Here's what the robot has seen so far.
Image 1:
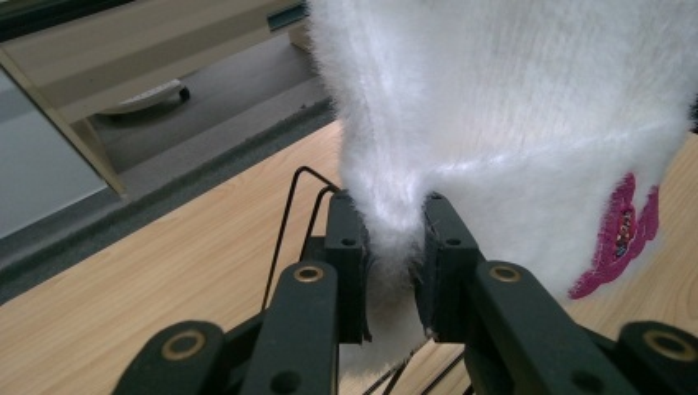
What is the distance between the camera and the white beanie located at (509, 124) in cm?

10.8

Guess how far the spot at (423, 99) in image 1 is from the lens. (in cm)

9.1

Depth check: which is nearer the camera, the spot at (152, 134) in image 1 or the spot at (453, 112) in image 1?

spot at (453, 112) in image 1

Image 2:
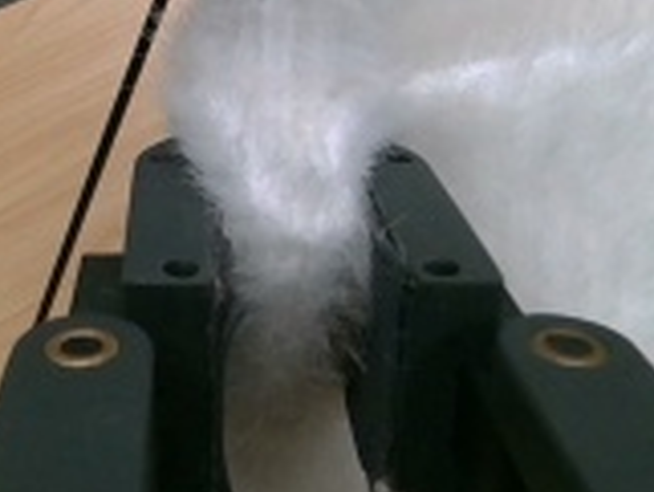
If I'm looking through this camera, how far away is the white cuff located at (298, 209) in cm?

8.9

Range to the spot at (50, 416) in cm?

6.2

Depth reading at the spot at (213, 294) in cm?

7.5

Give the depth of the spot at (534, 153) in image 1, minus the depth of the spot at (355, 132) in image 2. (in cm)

2.1

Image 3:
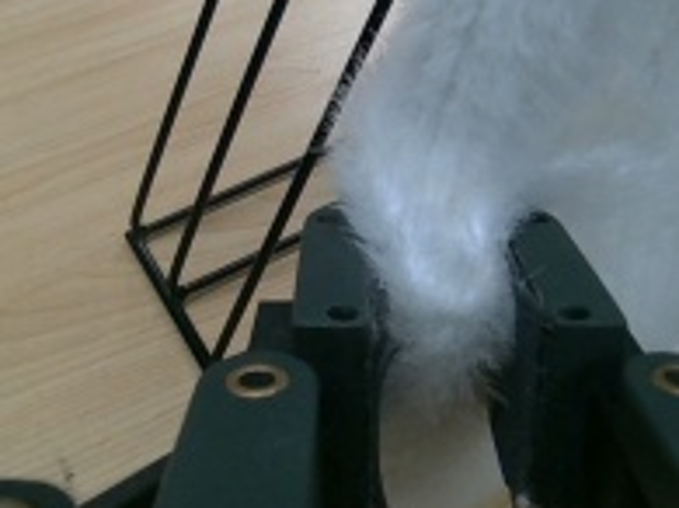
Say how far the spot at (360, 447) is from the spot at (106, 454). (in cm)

15.6

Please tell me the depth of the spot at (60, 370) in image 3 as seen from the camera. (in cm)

22.6

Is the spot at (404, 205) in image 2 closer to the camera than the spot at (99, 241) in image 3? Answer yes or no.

yes

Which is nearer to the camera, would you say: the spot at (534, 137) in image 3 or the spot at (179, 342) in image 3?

spot at (534, 137) in image 3

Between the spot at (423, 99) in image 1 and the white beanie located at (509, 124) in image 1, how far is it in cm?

3.5

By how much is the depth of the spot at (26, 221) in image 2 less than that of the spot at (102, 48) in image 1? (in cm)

71.1

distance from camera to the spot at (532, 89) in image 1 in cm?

10.4

